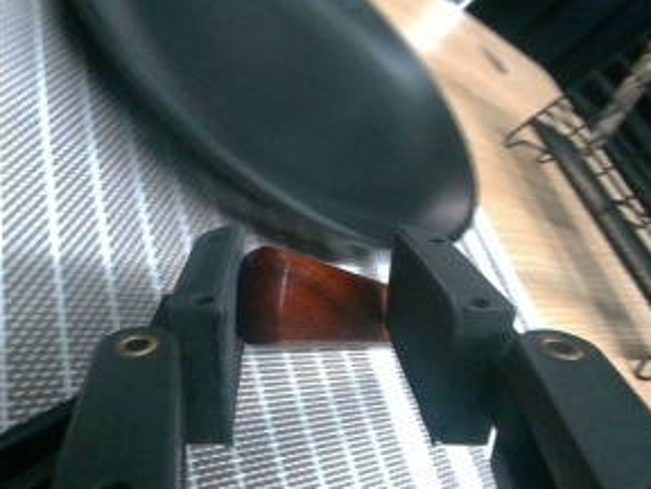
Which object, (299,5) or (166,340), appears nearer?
(166,340)

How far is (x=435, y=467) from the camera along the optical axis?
16.8cm

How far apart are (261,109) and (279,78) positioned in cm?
3.3

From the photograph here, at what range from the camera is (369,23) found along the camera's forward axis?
0.293m

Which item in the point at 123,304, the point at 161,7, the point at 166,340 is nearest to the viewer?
the point at 166,340

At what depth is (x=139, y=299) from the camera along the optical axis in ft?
0.415

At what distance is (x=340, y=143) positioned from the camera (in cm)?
23.6

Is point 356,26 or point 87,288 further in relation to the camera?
point 356,26

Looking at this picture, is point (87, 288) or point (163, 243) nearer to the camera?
point (87, 288)

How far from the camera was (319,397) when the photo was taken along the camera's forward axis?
0.151 m

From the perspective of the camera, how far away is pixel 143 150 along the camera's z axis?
6.13 inches

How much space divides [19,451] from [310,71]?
231mm

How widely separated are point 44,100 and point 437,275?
12.6 centimetres

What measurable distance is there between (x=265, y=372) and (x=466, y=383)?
7.5 centimetres

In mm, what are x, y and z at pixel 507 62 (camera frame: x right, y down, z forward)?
(217, -220, 620)

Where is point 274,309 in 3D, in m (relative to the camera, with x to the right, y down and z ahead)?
(-0.010, 0.012, 0.090)

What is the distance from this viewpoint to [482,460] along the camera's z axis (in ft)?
0.612

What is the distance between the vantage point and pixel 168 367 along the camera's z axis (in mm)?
62

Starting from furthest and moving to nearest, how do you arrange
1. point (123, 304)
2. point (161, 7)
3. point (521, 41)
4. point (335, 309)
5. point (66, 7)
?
point (521, 41), point (161, 7), point (66, 7), point (123, 304), point (335, 309)

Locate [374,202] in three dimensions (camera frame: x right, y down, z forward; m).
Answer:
(0.021, -0.018, 0.219)

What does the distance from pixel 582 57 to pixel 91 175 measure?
1.613m

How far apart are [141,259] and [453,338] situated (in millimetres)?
91

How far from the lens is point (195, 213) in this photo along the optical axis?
156 mm
